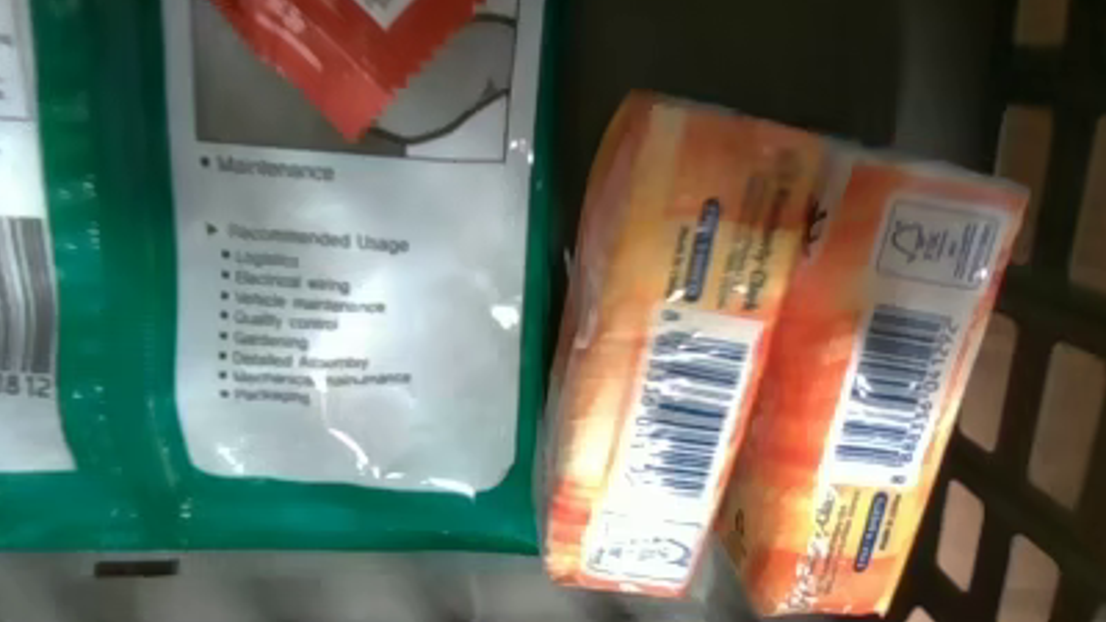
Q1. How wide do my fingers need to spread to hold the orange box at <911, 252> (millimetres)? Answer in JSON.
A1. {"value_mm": 31}

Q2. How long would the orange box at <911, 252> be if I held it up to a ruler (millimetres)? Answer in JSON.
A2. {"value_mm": 76}

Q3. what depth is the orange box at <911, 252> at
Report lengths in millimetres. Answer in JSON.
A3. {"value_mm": 133}

